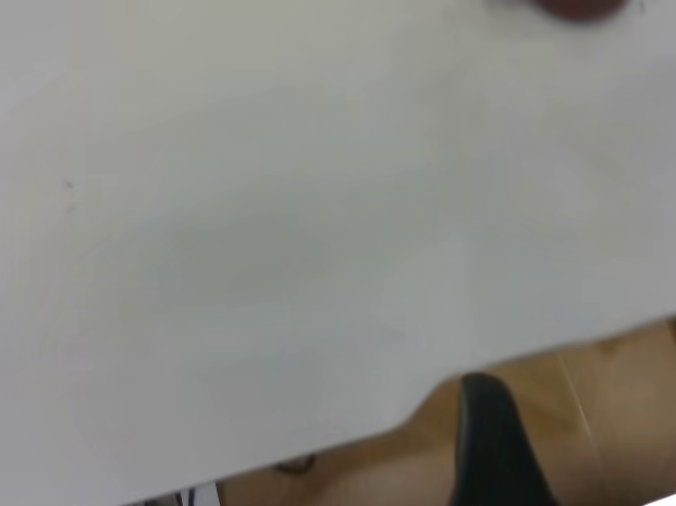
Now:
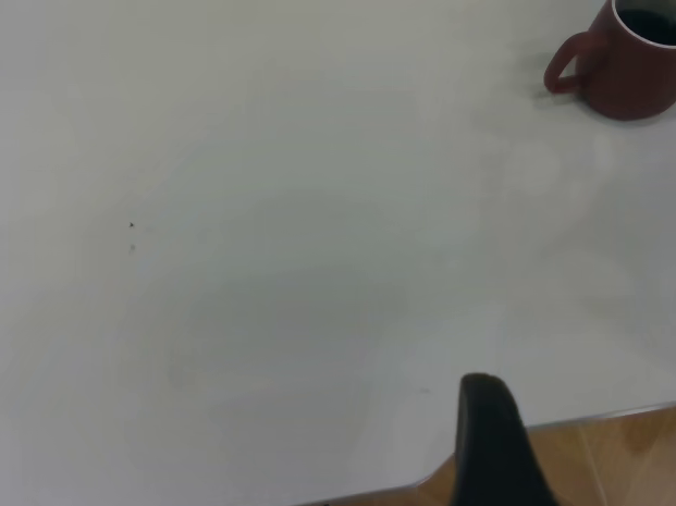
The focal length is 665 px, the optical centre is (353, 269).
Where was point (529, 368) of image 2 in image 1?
[502, 297]
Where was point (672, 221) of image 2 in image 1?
[638, 130]
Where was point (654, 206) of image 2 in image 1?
[619, 115]
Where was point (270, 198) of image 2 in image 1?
[216, 142]
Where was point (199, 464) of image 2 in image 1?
[172, 430]
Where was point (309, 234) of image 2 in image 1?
[262, 178]
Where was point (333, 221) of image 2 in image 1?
[286, 161]
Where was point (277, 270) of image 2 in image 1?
[231, 220]
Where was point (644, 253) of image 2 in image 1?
[612, 166]
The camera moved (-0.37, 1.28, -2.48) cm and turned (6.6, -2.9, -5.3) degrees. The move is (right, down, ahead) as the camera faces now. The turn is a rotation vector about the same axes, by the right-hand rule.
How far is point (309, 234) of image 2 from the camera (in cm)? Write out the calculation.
Same point in image 1: (262, 178)
Lens distortion: small
Without the rotation = (262, 178) rotated by (-6.6, 2.9, 5.3) degrees = (302, 249)
Parallax in y = 249 - 234 = 15 px
Pixels from centre = 249 - 269 = -20 px
Depth = (focal length × move down - pixels from centre × move ahead) / parallax = (665 × 1.28 - (-20) × (-2.48)) / 15 = (851.2 - 49.6) / 15 = 801.6 / 15 = 53.4 cm
